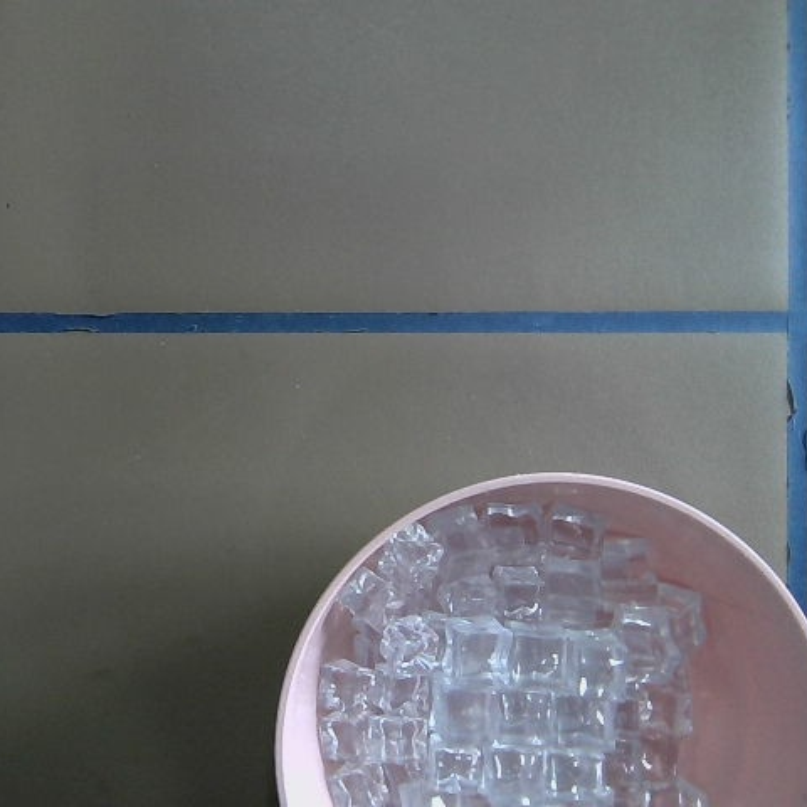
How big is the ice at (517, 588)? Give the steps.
Real size ≈ 2.1 cm
Endpoints: (517, 567), (517, 619)
Size in the image = 619 - 567 = 52 px
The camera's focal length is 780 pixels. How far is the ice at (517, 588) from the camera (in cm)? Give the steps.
Distance = focal length × real size / size in the image = 780 × 2.1 / 52 = 31.5 cm
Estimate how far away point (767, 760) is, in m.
0.30
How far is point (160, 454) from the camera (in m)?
0.38
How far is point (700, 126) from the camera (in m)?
0.37
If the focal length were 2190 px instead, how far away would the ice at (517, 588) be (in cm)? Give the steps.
Distance = focal length × real size / size in the image = 2190 × 2.1 / 52 = 88.4 cm
